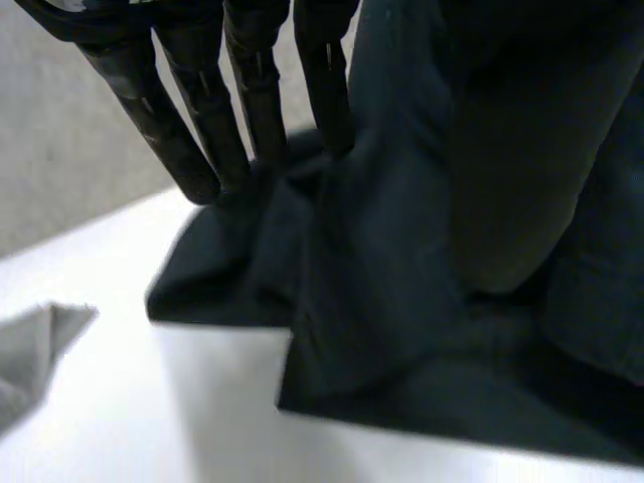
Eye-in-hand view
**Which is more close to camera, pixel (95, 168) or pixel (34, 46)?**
Pixel (34, 46) is closest.

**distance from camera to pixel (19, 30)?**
Roughly 18.1 in.

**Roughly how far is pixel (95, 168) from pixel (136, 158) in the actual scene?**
Around 2.2 in.

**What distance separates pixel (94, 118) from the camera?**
About 20.7 in from the camera.

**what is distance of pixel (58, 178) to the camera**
20.7 in.

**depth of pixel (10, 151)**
It's about 19.3 in away.

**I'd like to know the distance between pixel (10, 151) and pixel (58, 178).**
I'd say 2.3 in.

